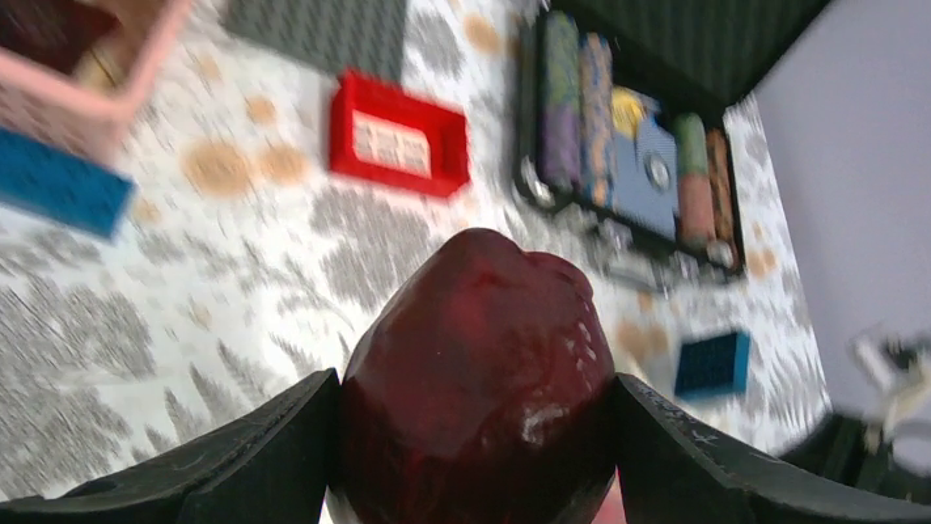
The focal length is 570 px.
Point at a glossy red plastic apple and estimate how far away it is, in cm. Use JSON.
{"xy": [473, 455], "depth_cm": 11.0}
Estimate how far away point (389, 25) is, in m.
0.44
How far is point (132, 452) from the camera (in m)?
0.28
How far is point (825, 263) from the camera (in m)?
0.77
